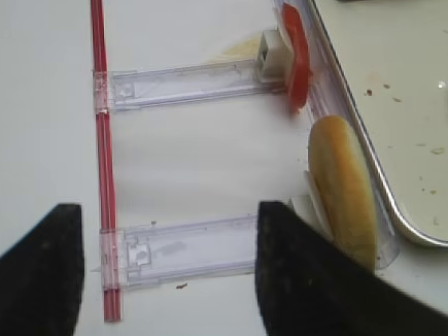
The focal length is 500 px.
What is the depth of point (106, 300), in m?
0.320
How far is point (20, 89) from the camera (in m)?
0.416
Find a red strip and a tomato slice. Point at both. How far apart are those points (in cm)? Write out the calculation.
Red strip: at (105, 156), depth ≈ 37.7 cm
Tomato slice: at (300, 75), depth ≈ 35.3 cm
Gap in the image plane ≈ 15.1 cm
Depth gap = 37.7 − 35.3 = 2.4 cm
Total distance = √(gap in the image plane² + depth gap²) = √(15.1² + 2.4²) = 15.3 cm
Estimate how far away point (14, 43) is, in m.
0.444
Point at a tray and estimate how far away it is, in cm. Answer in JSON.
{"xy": [405, 49], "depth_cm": 41.8}
